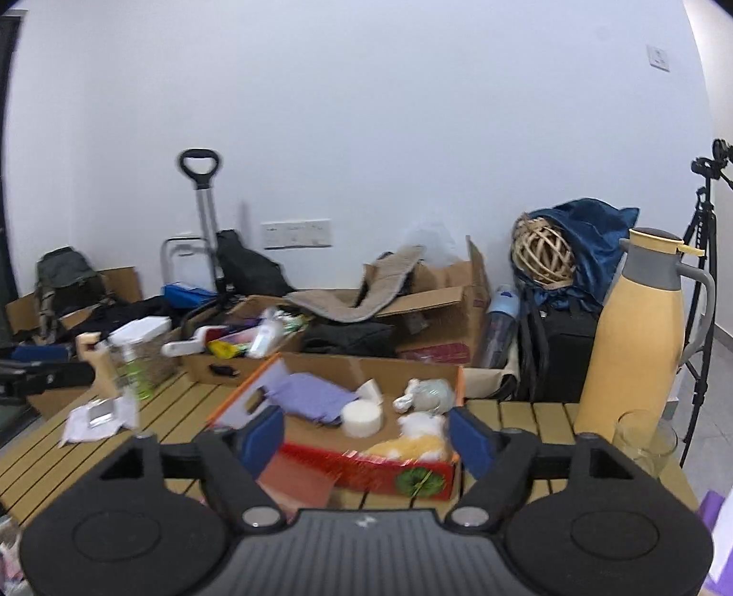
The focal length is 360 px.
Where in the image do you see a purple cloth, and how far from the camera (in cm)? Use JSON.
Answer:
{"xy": [311, 396], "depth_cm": 54.7}

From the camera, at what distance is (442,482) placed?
1.144ft

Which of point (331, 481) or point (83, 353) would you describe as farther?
point (83, 353)

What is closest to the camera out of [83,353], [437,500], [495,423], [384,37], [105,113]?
[437,500]

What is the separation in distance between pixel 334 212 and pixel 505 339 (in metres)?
0.690

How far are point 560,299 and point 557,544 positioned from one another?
915 mm

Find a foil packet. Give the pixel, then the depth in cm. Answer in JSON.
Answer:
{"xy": [99, 414], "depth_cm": 53.2}

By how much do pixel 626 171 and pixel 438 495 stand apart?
1.082m

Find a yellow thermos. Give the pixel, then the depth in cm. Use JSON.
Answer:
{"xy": [638, 333], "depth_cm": 33.5}

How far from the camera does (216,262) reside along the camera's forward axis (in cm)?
101.7

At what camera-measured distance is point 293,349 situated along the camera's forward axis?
0.704 metres

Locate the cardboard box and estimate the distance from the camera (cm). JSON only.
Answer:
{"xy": [366, 472], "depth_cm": 36.9}

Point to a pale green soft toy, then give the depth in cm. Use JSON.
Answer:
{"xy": [431, 395], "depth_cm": 50.1}

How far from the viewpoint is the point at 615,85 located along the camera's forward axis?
2.494ft

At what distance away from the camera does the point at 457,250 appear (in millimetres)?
1030

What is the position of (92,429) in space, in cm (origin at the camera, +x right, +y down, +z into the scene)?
(-52.5, 23.5, 49.3)

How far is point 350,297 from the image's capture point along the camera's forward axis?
3.675ft

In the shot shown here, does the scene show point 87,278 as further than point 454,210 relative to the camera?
Yes

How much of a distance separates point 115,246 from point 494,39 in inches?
68.58

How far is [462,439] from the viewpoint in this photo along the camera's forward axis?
0.111 metres

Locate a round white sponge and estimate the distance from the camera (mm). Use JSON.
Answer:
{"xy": [361, 420], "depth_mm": 486}

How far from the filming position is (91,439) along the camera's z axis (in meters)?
0.467

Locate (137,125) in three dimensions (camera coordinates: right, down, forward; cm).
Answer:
(-96.9, -76.2, 115.4)
